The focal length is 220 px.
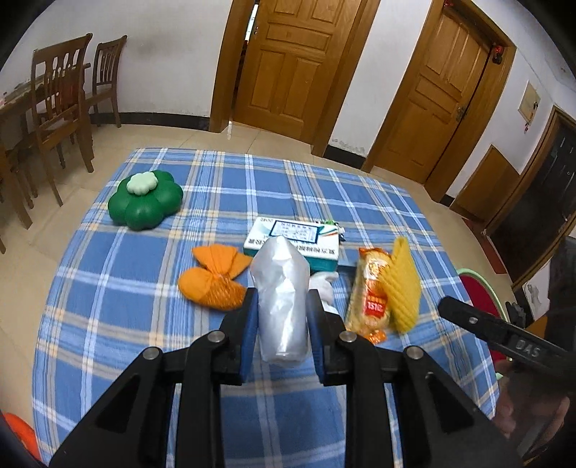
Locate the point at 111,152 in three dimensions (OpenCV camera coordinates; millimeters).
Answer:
(-1311, -646, 1192)

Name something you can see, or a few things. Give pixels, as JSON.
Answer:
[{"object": "clear plastic bag", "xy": [282, 288]}]

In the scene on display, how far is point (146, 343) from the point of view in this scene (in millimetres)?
138

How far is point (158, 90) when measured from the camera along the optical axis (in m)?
1.33

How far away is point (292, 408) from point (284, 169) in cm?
33.3

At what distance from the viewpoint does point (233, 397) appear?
13.1 centimetres

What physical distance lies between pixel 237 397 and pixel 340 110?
175.7cm

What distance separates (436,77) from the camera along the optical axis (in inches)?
47.66

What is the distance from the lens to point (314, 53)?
129.5 cm

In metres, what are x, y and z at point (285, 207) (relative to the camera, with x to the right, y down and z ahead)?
(0.000, -0.040, 0.290)

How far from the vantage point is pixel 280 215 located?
278 mm

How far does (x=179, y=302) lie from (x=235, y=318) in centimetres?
11.2

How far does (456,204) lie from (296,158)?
5.979ft

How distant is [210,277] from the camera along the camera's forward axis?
17.2cm

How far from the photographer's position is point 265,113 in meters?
1.76

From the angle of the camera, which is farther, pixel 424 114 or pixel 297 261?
pixel 424 114

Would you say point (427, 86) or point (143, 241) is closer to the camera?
point (143, 241)

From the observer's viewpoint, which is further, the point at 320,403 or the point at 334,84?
the point at 334,84
